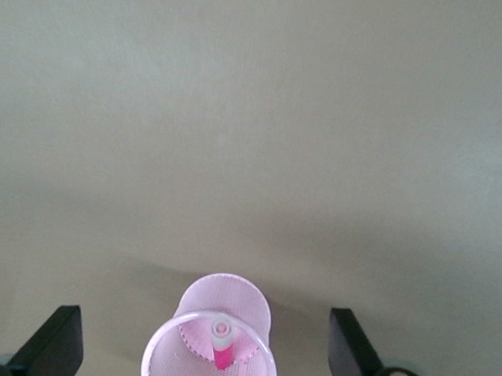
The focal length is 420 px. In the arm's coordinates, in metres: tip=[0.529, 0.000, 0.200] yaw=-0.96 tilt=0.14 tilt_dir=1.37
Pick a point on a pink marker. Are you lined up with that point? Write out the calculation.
Pink marker: pixel (223, 331)
Where the gripper would land: (243, 248)
Error right in the image: about -0.008 m
Error up in the image: about -0.043 m
Image right, in the arm's axes = (cos(yaw), sin(yaw)) = (cos(-0.96), sin(-0.96)) = (0.574, -0.819)
Image up, in the arm's axes = (-sin(yaw), cos(yaw)) = (0.819, 0.574)
Move = error right * image right + error up * image up = -0.008 * (0.574, -0.819) + (-0.043) * (0.819, 0.574) = (-0.040, -0.018) m
Target = tip + move = (0.529, 0.000) + (-0.040, -0.018) = (0.489, -0.018) m
Distance to move = sqrt((-0.040)^2 + (-0.018)^2) = 0.044 m
Lined up (within 0.02 m)? 0.044 >= 0.02, so no
